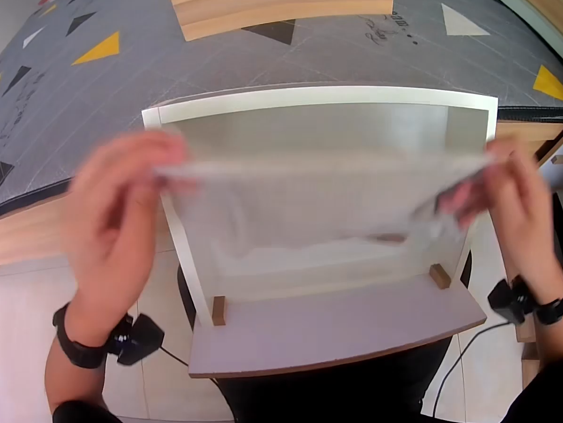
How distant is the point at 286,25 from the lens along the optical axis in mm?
430

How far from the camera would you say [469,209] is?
0.215 metres

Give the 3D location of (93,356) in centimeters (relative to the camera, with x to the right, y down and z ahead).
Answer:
(-15.8, 12.1, 18.5)

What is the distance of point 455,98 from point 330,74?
0.574ft

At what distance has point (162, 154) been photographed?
0.451ft

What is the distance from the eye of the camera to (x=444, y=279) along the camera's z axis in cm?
36.6

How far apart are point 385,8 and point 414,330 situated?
545 mm

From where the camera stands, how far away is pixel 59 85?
45.0cm

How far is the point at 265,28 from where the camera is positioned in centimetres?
43.3

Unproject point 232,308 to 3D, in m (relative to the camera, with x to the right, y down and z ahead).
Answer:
(-0.064, 0.129, 0.367)

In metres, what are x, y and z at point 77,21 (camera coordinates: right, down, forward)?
(-0.644, -0.627, 0.610)

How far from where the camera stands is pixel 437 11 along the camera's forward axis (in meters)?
0.436

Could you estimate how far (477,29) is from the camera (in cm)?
40.7

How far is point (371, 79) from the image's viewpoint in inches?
13.80
